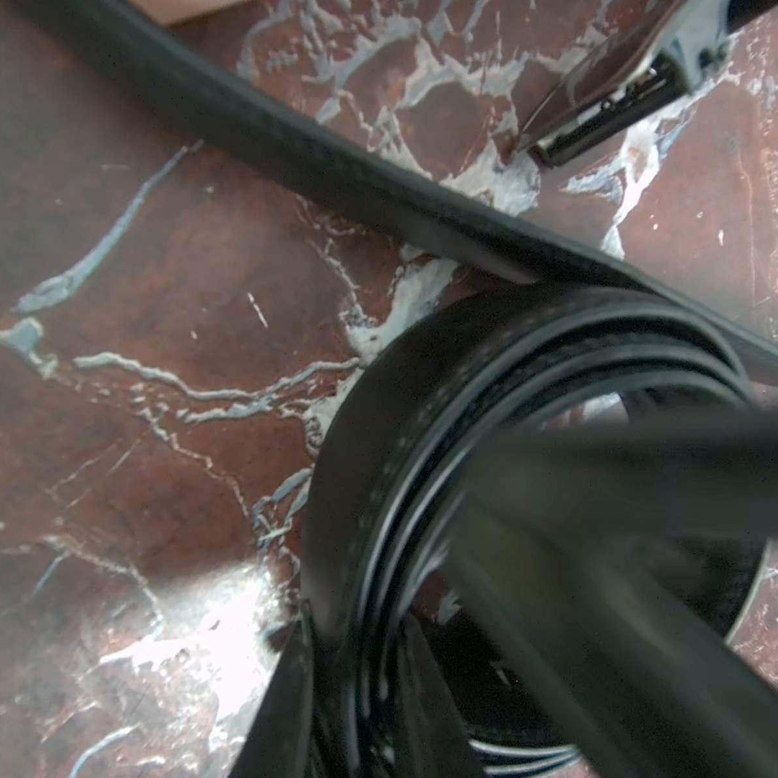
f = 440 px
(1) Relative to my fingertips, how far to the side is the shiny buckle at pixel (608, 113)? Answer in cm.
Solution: 5.9 cm to the right.
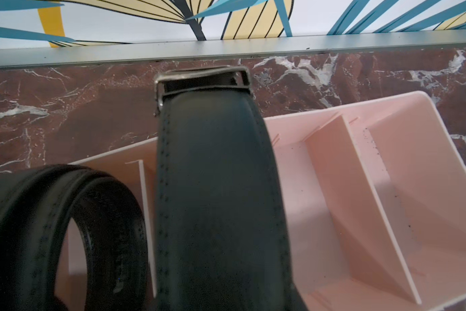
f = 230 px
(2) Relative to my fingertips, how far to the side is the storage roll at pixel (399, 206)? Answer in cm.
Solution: 15.9 cm to the right.
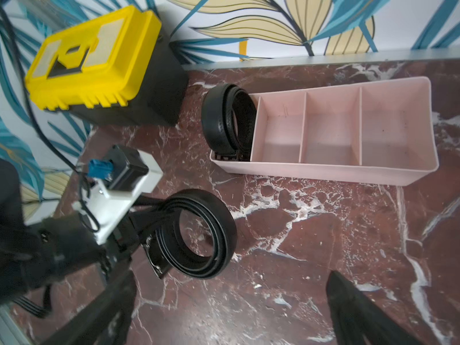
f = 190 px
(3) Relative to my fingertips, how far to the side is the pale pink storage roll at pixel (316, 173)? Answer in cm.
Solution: 12.9 cm to the right.
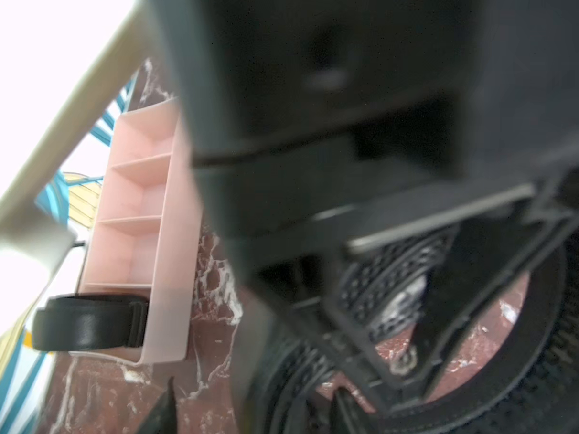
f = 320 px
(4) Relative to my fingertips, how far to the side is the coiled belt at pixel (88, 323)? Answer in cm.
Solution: 15.0 cm to the left.
